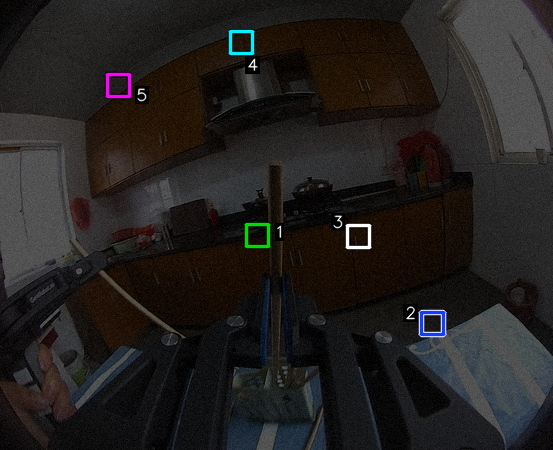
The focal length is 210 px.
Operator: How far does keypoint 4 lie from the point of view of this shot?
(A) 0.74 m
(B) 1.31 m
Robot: B
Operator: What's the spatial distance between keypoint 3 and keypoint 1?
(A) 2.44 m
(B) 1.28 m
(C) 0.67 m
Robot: C
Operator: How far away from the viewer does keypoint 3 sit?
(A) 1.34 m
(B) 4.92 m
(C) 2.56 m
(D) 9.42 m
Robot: A
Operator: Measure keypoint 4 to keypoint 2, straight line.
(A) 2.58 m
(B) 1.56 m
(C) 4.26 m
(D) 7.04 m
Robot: A
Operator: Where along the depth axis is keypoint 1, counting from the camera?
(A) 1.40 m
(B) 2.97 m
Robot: A
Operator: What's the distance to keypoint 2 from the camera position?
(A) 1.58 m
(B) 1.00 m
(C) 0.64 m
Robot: B
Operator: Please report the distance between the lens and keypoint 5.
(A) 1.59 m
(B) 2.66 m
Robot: A
